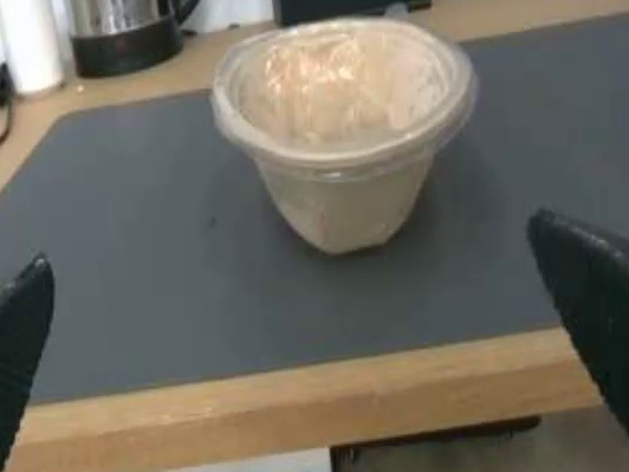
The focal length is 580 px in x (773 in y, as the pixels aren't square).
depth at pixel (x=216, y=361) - 269 mm
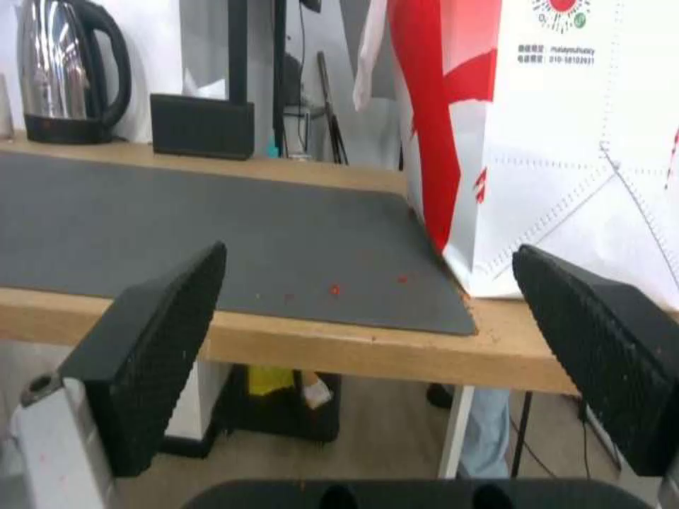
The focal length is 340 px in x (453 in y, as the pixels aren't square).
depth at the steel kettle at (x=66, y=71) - 698 mm
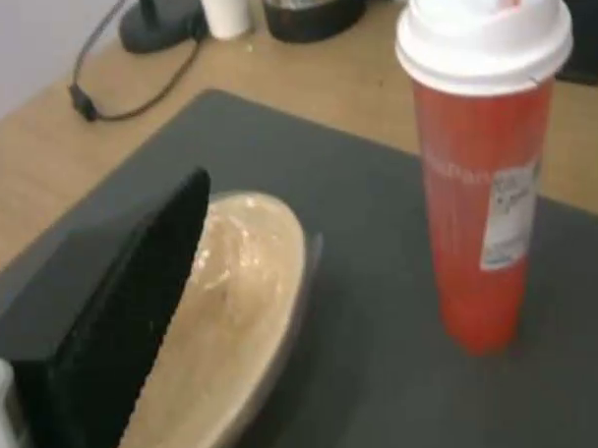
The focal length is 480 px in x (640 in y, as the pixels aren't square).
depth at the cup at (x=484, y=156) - 232 mm
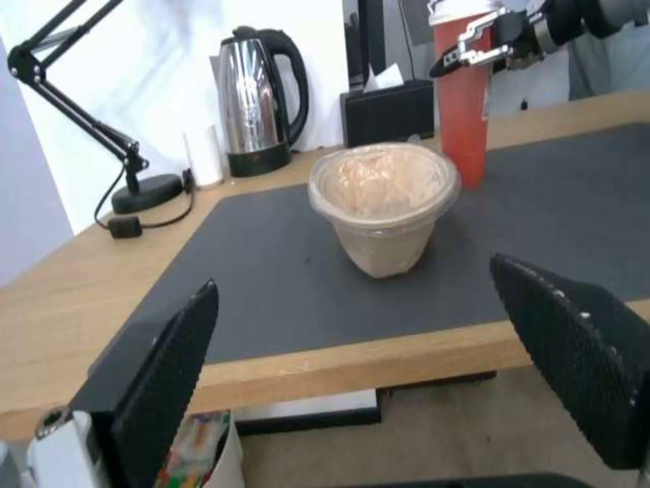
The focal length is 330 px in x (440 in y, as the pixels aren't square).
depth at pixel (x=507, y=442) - 1044 mm
